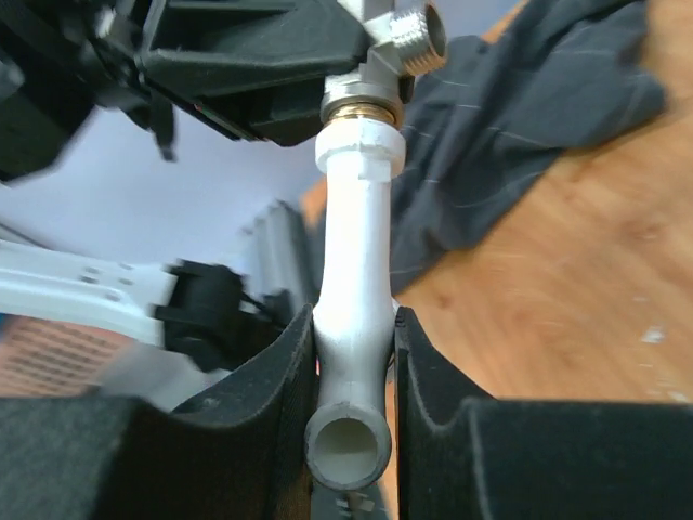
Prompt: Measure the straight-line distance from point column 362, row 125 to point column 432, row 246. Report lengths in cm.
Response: 30.3 cm.

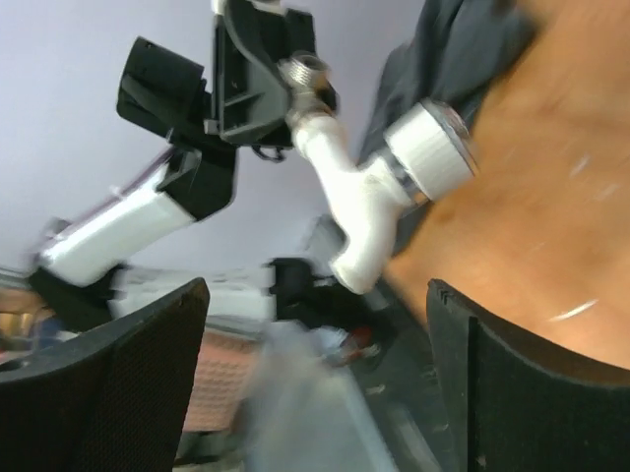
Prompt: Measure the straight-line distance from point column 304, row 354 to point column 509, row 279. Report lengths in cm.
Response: 43.5 cm.

